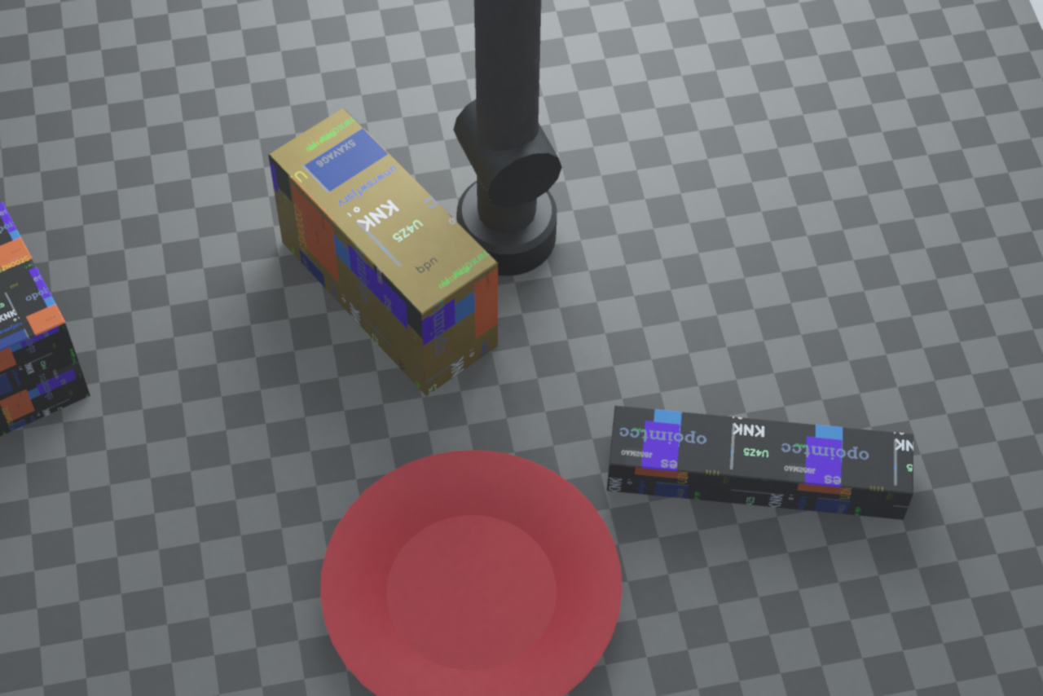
Question: Tell me how far it is between the plate seen at x=471, y=580 and the box seen at x=386, y=250.
Answer: About 0.22 m.

Question: Tell me how far into the scene the box seen at x=386, y=250 sits, measured from the camera.
Answer: About 1.29 m.

Question: In the actual world, the spot at pixel x=698, y=670 is how far from the spot at pixel x=524, y=207?
Answer: About 0.34 m.

Question: What distance is the plate seen at x=471, y=580 from the camera at?
Answer: About 1.28 m.

Question: How far are the spot at pixel x=691, y=289 and the spot at pixel x=607, y=517 from each other?
Answer: About 0.19 m.

Question: Guess how far the spot at pixel x=581, y=499 is from the lens.
Answer: About 1.30 m.

